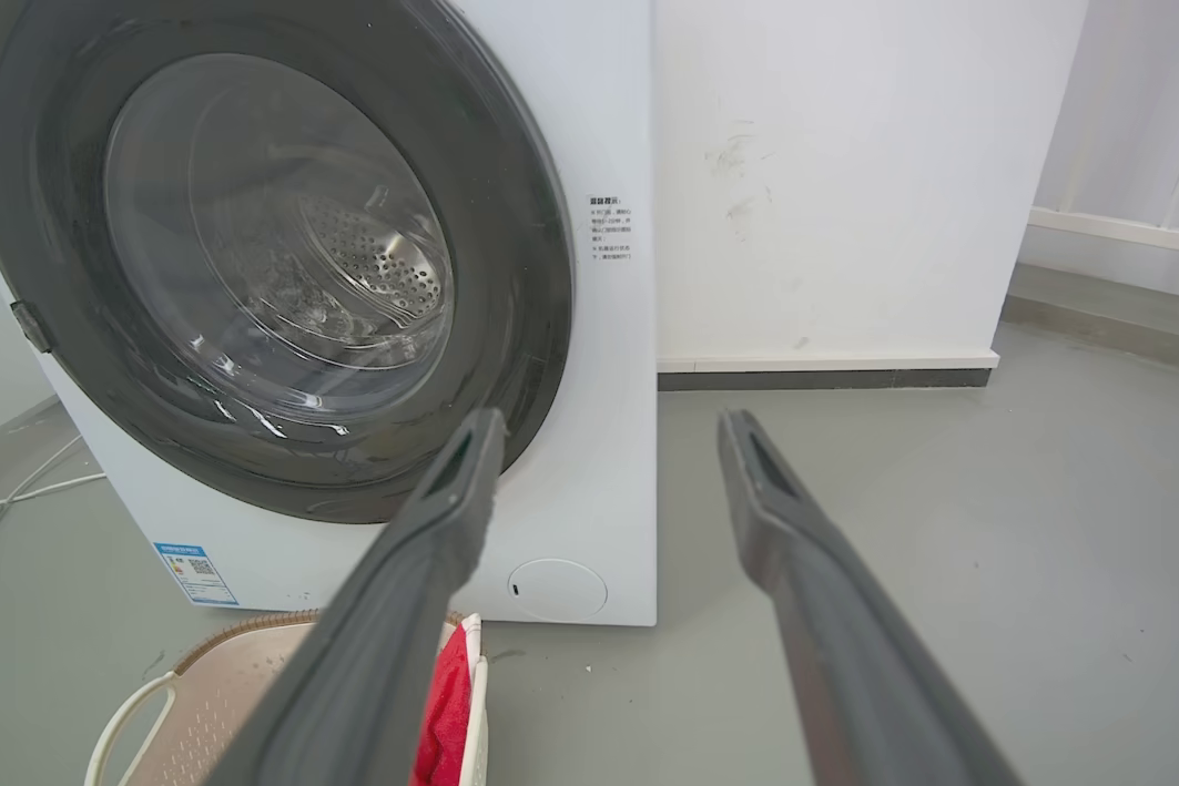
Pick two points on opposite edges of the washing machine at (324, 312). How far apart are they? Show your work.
Physical span: about 53.9 cm
Opposite edges: (10, 312), (653, 312)
Span in the image = 653 - 10 = 643 px
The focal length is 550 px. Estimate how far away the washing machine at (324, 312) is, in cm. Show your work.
Depth = focal length * physical span / span in the image = 550 * 53.9 / 643 = 46.1 cm
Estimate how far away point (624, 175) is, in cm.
38.6
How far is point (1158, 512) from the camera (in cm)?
77.5
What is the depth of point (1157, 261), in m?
1.28
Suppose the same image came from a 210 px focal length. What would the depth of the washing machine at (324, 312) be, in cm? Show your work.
Depth = focal length * physical span / span in the image = 210 * 53.9 / 643 = 17.6 cm
